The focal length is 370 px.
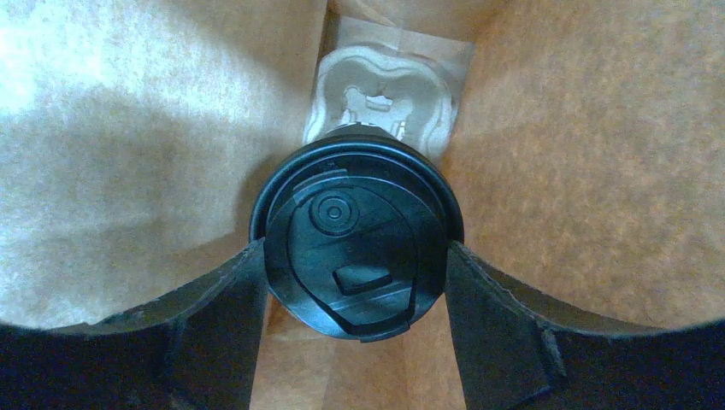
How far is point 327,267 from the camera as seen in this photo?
130mm
